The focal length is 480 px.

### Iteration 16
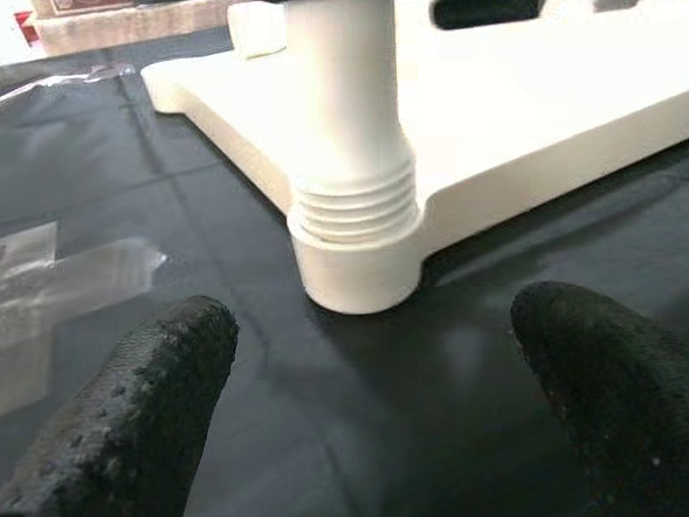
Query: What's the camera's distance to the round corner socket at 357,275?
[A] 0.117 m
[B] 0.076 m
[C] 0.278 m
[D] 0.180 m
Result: [D]
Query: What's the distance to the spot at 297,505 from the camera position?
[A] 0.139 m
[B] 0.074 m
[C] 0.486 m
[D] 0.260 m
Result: [A]

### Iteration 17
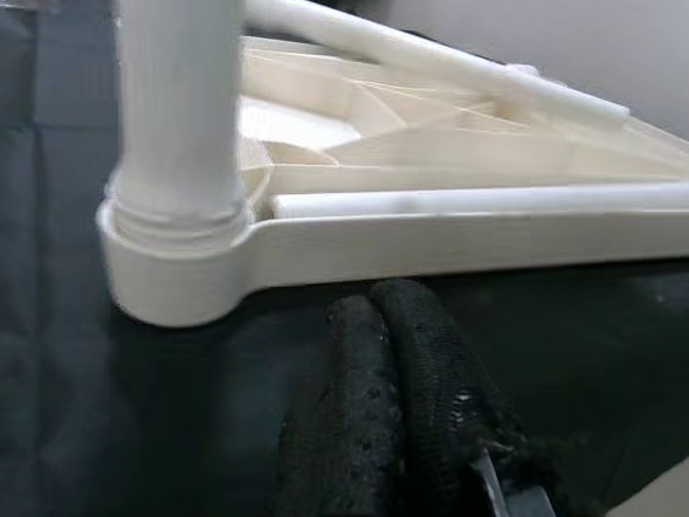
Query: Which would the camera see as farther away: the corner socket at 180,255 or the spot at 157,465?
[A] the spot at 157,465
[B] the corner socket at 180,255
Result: [B]
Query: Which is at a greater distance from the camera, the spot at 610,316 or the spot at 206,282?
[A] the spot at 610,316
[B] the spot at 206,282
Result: [A]
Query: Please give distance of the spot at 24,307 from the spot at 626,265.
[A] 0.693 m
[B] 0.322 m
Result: [B]
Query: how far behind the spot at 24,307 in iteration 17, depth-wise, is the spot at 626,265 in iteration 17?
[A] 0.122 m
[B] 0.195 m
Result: [A]
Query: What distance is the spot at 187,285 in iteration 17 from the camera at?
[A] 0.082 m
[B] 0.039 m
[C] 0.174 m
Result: [C]
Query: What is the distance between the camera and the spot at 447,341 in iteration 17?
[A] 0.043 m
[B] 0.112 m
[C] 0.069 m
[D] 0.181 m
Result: [C]
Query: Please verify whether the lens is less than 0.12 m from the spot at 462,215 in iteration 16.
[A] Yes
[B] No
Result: [B]
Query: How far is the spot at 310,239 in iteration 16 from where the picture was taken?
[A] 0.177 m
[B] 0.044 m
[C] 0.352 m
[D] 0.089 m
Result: [A]
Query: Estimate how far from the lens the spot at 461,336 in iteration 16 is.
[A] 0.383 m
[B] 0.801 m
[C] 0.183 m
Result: [C]
